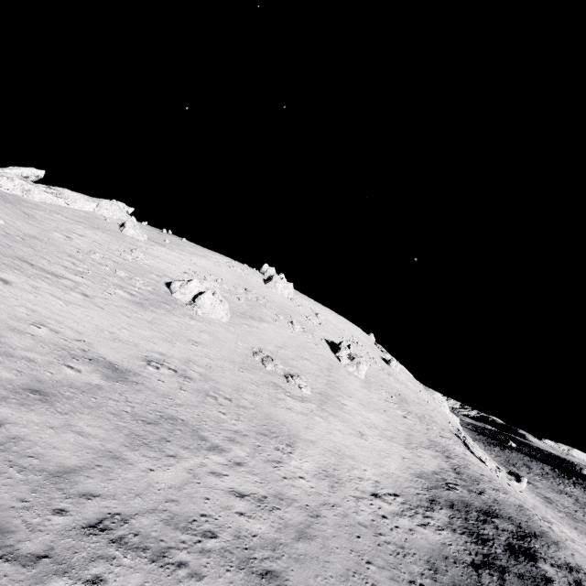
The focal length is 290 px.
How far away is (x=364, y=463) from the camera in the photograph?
72.3 feet

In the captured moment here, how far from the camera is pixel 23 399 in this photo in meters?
11.2

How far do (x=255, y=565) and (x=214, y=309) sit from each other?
2429 centimetres

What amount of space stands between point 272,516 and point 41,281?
2121 cm

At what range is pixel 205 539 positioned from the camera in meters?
9.79

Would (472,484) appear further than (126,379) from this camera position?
Yes

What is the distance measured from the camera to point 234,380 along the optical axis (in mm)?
22516

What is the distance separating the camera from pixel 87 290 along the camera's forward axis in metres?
22.9

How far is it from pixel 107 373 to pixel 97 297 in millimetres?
10016

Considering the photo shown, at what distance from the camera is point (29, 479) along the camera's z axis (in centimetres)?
877

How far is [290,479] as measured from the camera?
15.6 metres

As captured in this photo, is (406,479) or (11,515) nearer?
(11,515)

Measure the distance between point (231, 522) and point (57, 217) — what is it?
4128 cm

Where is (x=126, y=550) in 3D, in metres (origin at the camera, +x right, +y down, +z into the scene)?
(-4.68, 7.26, 8.25)

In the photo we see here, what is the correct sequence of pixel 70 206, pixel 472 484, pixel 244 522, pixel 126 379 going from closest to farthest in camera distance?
pixel 244 522 → pixel 126 379 → pixel 472 484 → pixel 70 206

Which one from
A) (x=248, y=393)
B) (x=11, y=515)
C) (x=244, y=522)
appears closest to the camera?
(x=11, y=515)

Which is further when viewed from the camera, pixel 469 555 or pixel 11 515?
pixel 469 555

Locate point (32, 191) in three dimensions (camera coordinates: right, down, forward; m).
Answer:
(-34.84, -13.53, 39.19)

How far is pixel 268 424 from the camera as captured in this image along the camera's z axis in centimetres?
1958

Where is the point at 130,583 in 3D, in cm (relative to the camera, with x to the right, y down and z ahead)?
(-418, 747, 753)

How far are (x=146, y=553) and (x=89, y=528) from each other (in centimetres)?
175

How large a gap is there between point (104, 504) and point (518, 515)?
31.3 m

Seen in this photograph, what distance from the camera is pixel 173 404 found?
52.6 ft
